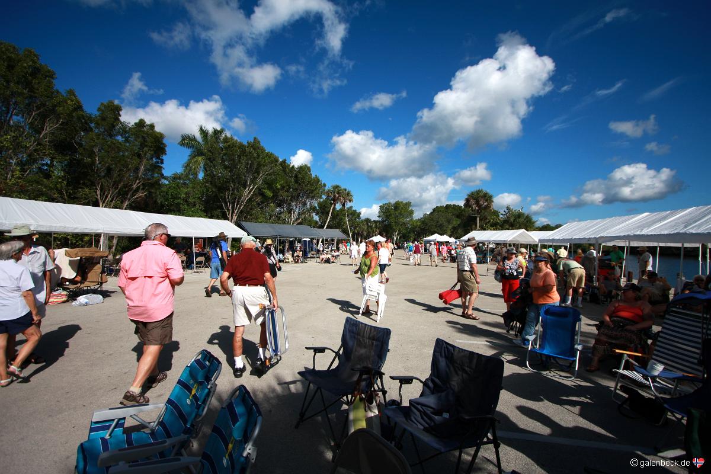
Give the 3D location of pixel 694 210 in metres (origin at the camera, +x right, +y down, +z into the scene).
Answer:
(9.38, -0.75, 9.18)

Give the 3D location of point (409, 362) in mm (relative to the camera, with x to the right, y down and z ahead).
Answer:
(804, 1859, 4922)

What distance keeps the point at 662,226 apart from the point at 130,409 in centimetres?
1278

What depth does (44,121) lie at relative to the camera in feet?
66.0

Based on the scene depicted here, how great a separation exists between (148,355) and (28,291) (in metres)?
1.79

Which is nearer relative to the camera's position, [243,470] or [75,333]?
[243,470]

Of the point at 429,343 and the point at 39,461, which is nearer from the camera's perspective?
the point at 39,461

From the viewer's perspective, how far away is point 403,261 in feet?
98.6

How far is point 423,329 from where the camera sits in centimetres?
680

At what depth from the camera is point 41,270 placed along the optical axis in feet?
16.4

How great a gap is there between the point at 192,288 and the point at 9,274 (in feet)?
27.7

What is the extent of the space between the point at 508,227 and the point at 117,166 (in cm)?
5251

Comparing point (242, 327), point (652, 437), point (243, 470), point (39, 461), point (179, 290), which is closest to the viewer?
point (243, 470)

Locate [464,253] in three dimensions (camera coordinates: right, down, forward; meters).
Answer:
(2.57, 0.38, 7.80)

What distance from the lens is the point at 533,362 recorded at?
204 inches

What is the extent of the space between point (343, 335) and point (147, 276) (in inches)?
88.0

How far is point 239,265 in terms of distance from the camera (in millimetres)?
4371

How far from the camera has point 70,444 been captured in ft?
9.37

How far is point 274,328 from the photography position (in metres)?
4.32

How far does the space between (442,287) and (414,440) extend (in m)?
11.1

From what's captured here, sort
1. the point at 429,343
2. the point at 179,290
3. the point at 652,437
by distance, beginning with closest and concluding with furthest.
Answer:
the point at 652,437, the point at 429,343, the point at 179,290

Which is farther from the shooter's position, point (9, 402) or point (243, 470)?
point (9, 402)

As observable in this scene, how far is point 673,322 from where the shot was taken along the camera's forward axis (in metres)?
4.34
